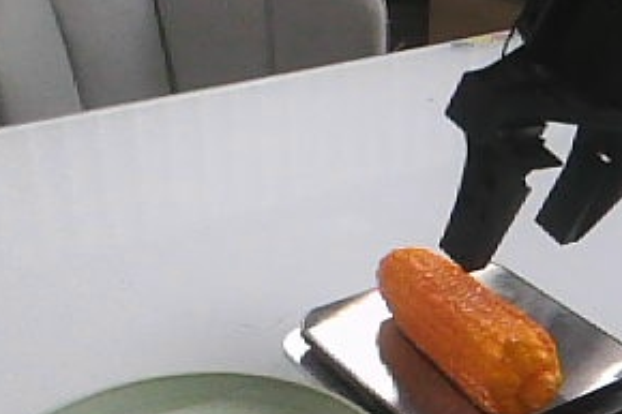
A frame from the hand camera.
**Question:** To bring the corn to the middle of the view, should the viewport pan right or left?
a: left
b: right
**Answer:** b

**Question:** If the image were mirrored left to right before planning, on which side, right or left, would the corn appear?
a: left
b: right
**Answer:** a

